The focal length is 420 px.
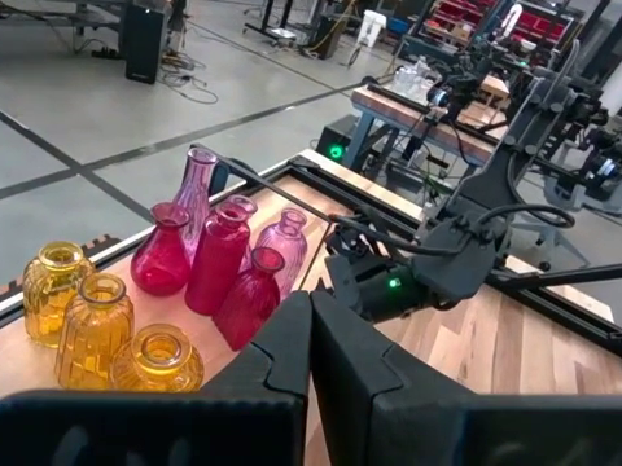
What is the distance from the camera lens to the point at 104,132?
2.501m

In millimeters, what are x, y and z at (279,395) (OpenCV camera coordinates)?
(-4, 22, 57)

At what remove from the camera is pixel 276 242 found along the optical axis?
0.462 m

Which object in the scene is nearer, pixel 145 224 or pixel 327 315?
pixel 327 315

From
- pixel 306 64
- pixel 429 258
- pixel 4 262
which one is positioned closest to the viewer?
pixel 429 258

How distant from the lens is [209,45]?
15.772ft

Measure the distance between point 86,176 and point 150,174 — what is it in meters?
0.351

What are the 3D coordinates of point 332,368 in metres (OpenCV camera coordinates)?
(0.004, 0.025, 0.079)

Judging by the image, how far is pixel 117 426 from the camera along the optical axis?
33 millimetres

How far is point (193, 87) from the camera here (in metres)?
3.610

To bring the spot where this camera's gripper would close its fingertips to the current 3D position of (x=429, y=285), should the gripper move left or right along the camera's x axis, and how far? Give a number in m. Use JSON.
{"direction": "right", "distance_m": 0.104}

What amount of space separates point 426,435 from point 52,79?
3538mm

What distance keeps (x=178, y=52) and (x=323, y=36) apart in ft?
7.673

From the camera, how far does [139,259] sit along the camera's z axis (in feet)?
1.490

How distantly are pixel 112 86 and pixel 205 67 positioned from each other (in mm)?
1264

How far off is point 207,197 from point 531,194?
12.602 ft

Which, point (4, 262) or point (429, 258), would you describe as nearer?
point (429, 258)

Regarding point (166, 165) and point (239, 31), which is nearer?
point (166, 165)

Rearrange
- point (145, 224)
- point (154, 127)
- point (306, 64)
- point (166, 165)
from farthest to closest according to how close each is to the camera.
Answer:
point (306, 64), point (154, 127), point (166, 165), point (145, 224)

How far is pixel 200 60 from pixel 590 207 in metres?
3.696

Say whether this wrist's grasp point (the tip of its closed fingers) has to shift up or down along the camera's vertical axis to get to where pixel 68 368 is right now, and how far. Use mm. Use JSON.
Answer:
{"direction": "down", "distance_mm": 94}

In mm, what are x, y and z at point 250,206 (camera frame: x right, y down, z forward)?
(-70, -30, 476)

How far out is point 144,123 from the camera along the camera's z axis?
2.776 metres

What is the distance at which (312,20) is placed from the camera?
5764 mm

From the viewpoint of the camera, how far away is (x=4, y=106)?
233.4 cm

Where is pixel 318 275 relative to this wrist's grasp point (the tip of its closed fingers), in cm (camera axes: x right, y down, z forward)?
(1.0, 4.8, 57.7)

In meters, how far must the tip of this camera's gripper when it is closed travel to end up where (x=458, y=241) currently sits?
0.305
